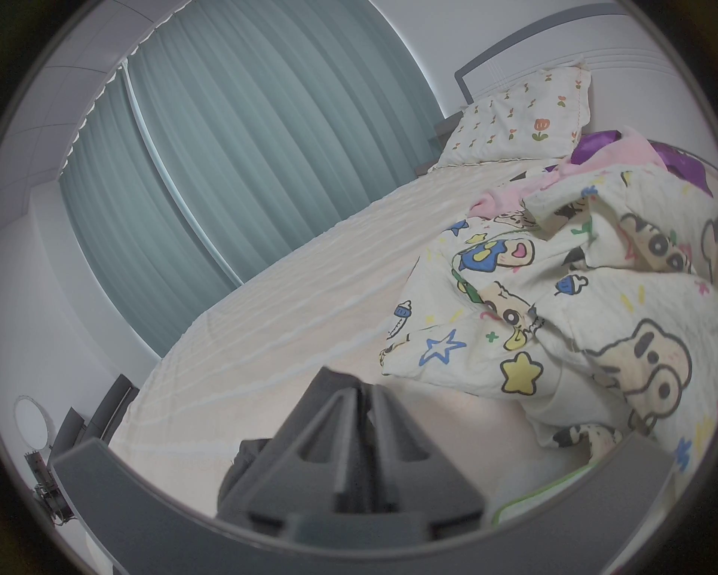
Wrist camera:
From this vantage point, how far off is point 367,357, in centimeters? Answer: 16.2
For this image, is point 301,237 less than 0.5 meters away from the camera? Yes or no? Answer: No.
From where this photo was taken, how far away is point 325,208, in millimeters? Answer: 1160
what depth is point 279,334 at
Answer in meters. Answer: 0.278
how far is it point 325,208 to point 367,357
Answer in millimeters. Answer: 1163
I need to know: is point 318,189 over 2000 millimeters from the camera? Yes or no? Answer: No.
